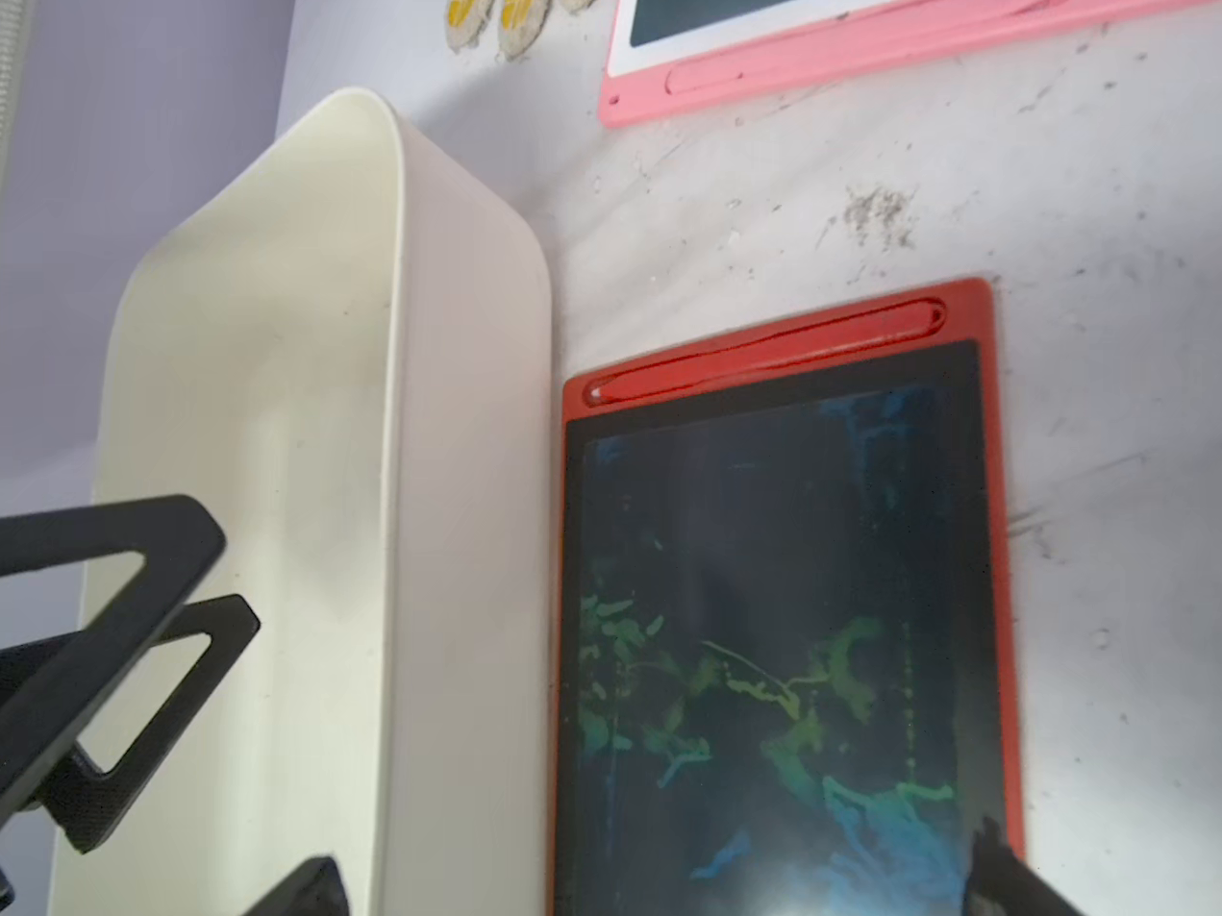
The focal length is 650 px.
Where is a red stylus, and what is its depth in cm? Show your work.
Position in the image: (762, 351)
Endpoints: (582, 391), (945, 308)
Apparent size = sqrt((945 - 582)**2 + (391 - 308)**2) = 372 px
Real size ~ 12.4 cm
Depth = focal length * real size / apparent size = 650 * 12.4 / 372 = 21.7 cm
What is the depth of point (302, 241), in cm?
32.1
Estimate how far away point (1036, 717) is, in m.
0.153
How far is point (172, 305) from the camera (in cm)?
32.7
